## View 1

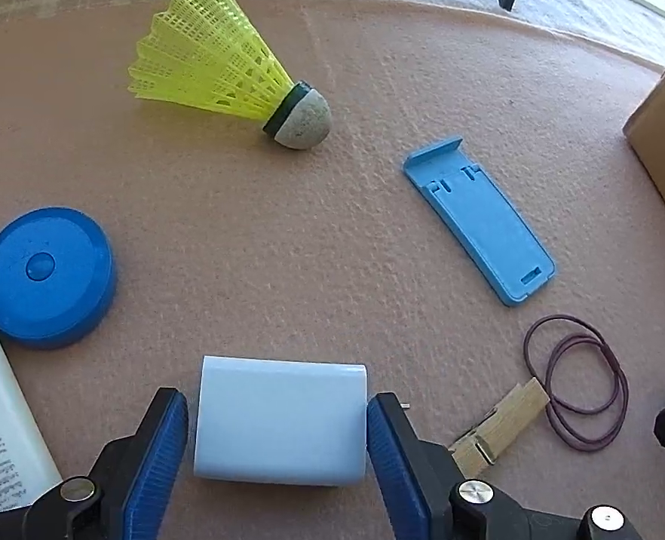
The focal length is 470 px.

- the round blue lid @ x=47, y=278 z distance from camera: 13 centimetres.
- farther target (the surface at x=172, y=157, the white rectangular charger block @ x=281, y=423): The surface at x=172, y=157.
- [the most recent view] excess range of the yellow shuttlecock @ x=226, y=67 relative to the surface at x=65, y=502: 10 centimetres.
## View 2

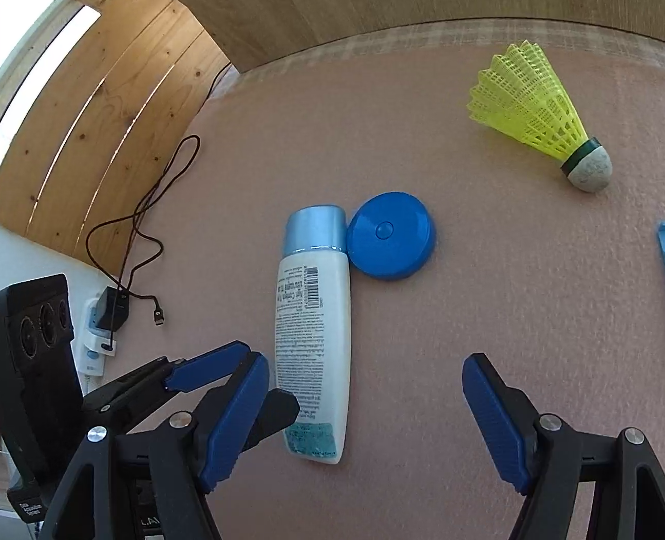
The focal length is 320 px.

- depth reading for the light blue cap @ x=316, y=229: 18 centimetres.
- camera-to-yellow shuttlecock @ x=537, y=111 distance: 11 centimetres.
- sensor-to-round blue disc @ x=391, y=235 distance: 17 centimetres.
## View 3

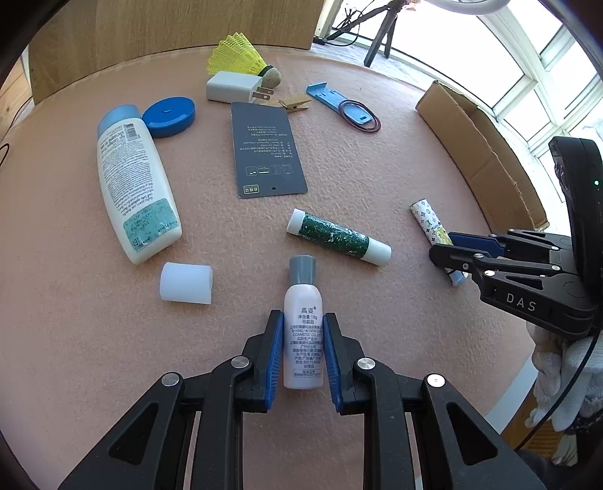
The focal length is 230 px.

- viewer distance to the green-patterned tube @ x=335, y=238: 14 centimetres.
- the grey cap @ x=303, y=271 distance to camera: 12 centimetres.
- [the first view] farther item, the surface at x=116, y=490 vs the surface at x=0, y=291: The surface at x=0, y=291.
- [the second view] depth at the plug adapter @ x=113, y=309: 36 centimetres.
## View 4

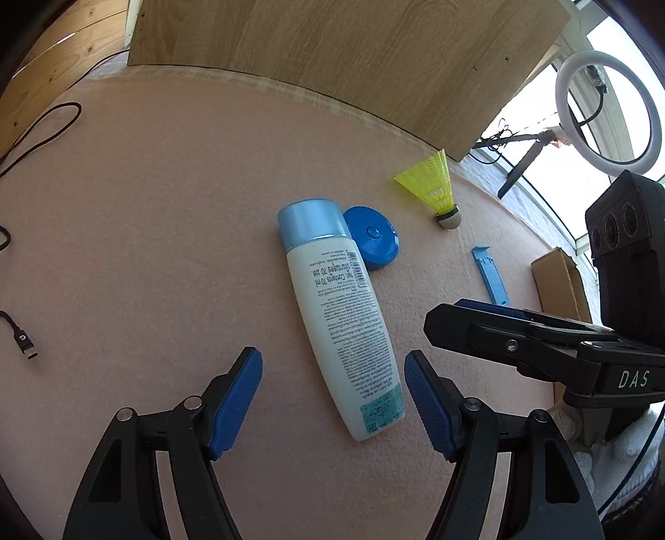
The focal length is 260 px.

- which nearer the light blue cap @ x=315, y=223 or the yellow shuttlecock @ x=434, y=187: The light blue cap.
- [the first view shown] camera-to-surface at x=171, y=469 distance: 10 centimetres.
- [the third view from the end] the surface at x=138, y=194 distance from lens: 42 centimetres.
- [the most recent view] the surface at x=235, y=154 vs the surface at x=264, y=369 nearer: The surface at x=264, y=369.
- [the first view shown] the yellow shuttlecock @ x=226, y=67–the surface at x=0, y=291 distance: 12 centimetres.
